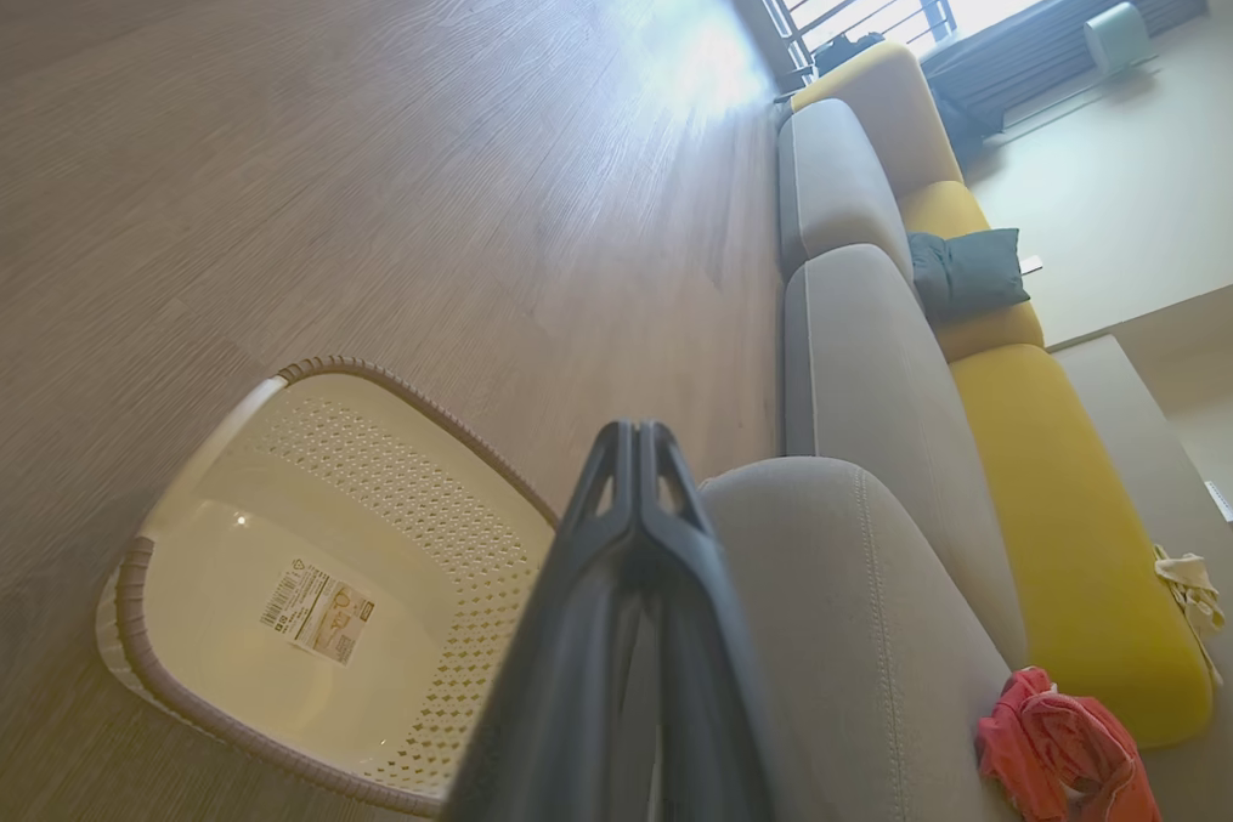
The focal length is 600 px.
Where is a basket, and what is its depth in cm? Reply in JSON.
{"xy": [318, 589], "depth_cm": 47.4}
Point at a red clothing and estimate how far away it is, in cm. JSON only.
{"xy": [1052, 741], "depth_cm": 53.2}
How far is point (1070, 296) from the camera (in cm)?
213.4
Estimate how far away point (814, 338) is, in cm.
152.2
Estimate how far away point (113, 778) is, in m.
0.344
